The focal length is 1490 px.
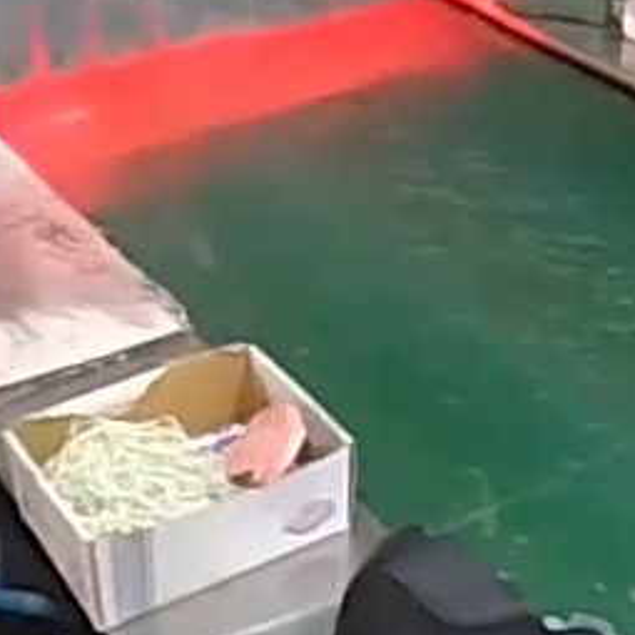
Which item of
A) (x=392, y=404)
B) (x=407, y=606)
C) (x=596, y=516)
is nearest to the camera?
(x=407, y=606)

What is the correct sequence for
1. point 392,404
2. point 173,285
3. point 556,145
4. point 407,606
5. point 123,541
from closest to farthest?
1. point 407,606
2. point 123,541
3. point 392,404
4. point 173,285
5. point 556,145

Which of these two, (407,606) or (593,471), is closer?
(407,606)

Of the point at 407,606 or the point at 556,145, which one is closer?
the point at 407,606

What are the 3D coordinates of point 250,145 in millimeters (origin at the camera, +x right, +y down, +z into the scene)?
(-90, -232, 2014)

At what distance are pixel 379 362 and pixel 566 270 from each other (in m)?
0.27

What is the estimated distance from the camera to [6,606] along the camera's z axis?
1783 millimetres

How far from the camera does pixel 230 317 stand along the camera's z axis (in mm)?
1641

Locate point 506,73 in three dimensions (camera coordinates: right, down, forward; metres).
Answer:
(0.276, -0.357, 2.149)

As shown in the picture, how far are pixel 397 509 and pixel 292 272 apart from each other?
45.0 cm

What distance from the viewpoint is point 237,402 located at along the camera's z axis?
1.38 m

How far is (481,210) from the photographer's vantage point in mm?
1753

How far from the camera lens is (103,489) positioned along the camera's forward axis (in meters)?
1.26

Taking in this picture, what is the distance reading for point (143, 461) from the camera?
1.28 m

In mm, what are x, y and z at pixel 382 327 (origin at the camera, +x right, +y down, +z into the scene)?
(70, 11, 1615)

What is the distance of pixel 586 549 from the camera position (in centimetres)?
127.8

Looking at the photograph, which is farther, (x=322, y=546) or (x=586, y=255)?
(x=586, y=255)

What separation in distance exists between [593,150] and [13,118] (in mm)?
983

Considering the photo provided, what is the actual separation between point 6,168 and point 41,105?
2.132 ft

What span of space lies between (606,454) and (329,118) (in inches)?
32.91

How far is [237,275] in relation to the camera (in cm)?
172.1

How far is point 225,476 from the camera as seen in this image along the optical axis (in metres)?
1.29

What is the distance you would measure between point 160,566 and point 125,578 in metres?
0.03
